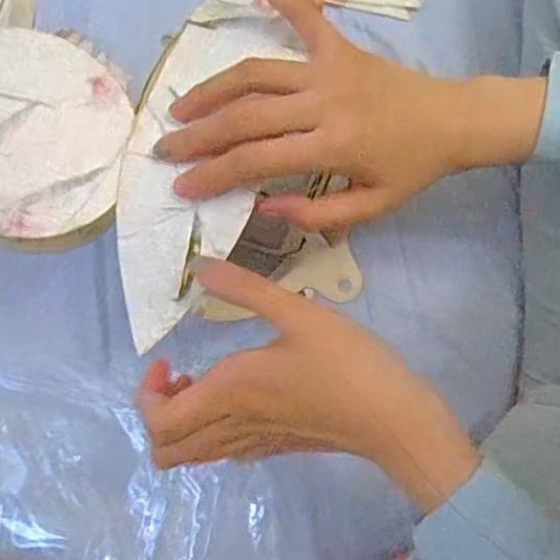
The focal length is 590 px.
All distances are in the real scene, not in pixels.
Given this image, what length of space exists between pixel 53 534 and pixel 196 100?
32.1 cm

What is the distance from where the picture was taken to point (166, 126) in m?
0.34

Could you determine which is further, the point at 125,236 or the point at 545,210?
the point at 545,210

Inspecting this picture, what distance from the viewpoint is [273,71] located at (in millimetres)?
310

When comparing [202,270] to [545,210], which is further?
[545,210]

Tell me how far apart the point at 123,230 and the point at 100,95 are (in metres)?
0.07

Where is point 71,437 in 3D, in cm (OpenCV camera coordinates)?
(-14.9, 11.6, 45.7)

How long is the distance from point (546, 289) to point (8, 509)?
421mm

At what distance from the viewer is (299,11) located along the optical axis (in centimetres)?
32.1

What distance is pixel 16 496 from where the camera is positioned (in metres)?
0.45

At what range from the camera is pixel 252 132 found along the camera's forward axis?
0.31 metres

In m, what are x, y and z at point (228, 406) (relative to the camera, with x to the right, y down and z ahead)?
(-0.024, 0.063, 0.300)

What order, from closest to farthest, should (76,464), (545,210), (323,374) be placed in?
(323,374)
(545,210)
(76,464)

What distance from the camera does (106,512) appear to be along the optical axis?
44.2 centimetres

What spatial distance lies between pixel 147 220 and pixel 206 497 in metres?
0.22

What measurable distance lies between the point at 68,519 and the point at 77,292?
164 millimetres

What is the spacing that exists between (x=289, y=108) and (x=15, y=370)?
30.5 centimetres

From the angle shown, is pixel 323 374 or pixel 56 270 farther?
pixel 56 270

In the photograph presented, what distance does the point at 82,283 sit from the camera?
47.2 centimetres

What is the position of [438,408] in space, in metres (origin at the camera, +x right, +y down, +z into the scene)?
(0.079, 0.063, 0.284)

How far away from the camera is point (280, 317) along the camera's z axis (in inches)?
11.79

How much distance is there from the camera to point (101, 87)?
1.122 ft

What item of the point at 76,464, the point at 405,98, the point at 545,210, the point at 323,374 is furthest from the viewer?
the point at 76,464
